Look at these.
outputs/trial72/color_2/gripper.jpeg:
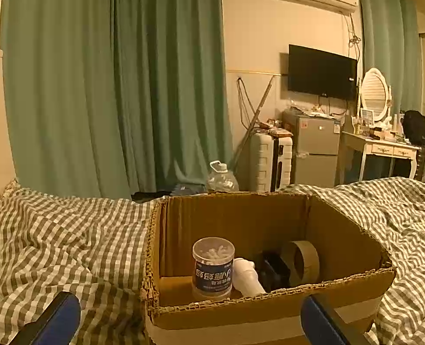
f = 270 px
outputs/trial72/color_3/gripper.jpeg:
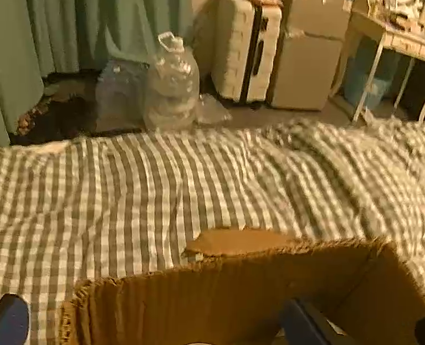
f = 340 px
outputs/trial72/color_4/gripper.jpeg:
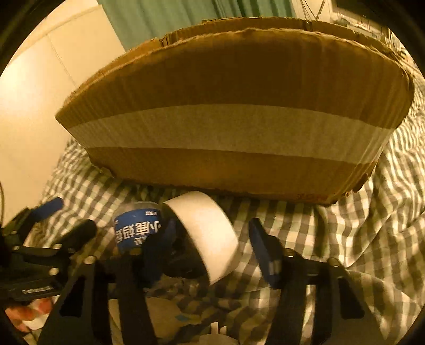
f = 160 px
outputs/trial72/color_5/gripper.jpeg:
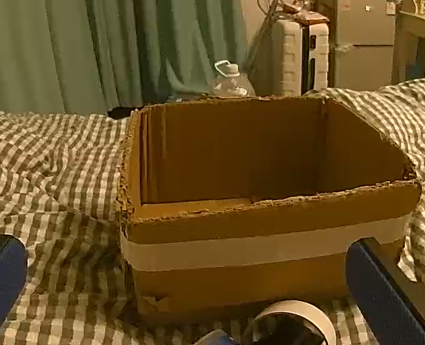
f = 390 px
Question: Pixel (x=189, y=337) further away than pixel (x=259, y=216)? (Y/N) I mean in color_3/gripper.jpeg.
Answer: N.

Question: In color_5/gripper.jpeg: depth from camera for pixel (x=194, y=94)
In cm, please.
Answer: 220.8 cm.

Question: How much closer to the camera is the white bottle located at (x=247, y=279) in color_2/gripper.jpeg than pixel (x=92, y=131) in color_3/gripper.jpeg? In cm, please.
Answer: 118.6 cm.

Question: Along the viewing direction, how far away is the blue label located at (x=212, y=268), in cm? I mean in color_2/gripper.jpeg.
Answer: 34.1 cm.

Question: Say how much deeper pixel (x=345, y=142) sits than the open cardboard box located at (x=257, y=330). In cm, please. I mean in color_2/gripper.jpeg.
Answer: 204.1 cm.

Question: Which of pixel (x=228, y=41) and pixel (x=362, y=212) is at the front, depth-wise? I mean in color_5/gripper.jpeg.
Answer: Pixel (x=362, y=212).

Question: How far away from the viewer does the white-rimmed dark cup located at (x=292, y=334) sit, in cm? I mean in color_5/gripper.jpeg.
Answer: 30.8 cm.

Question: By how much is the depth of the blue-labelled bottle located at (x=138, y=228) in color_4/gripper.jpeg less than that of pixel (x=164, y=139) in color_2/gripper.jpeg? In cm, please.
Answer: 215.6 cm.

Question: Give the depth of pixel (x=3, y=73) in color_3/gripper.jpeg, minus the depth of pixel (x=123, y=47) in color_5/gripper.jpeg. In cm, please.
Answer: -105.7 cm.

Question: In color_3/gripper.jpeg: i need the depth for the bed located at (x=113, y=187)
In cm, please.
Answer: 42.9 cm.

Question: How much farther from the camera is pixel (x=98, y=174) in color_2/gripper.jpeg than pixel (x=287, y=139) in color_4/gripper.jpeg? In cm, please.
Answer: 153.5 cm.

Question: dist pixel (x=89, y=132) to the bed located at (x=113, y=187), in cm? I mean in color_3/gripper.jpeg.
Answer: 123.5 cm.

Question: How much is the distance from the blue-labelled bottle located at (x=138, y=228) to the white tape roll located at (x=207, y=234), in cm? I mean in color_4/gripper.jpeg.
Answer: 7.2 cm.

